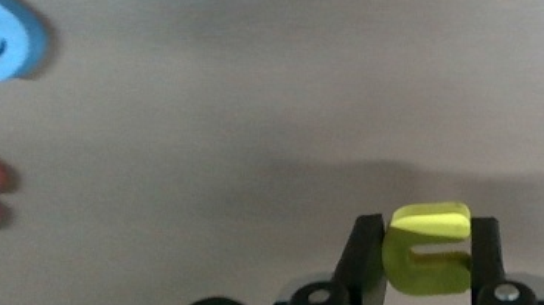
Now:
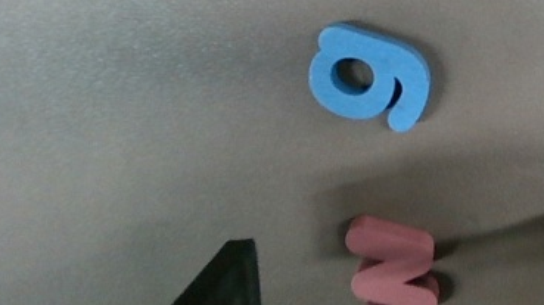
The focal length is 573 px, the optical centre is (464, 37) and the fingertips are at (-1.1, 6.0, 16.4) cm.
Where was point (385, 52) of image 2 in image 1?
[1, 15]
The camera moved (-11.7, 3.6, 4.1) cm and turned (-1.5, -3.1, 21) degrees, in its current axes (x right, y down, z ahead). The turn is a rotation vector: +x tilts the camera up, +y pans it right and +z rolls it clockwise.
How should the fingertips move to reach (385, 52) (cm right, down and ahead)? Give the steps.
In image 1: (1, 15)
Lens distortion: small
With the camera's turn undone = (1, 15) rotated by (1.5, 3.1, -21) degrees = (70, 156)
Shift in x = 70 - 385 = -315 px
Pixels from centre = 70 - 464 = -394 px
Depth = (focal length * move right - pixels from centre * move ahead) / shift = (573 * (-11.7) - (-394) * 4.1) / (-315) = (-6704.1 - (-1615.4)) / (-315) = -5088.7 / (-315) = 16.2 cm
Right of the camera = (x - centre x) * depth / focal length = (385 - 464) * 16.2 / 573 = -2.2 cm
Down from the camera = (y - centre y) * depth / focal length = (52 - 37) * 16.2 / 573 = 0.4 cm
Offset = (right, down, depth) - fingertips = (-2.2, 0.4, 16.2) - (-1.1, 6.0, 16.4) = (-1.1, -5.6, -0.2) cm
Is that point where the fingertips would close? no
